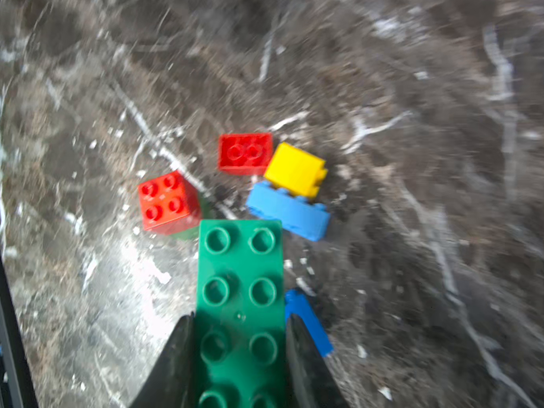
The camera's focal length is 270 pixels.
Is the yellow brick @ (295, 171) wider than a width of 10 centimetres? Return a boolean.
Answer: False
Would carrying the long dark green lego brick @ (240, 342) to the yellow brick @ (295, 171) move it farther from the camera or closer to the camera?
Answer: Farther
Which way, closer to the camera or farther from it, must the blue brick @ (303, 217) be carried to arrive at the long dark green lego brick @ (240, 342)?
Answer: Closer
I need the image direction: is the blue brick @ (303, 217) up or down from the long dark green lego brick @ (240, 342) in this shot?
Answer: Up
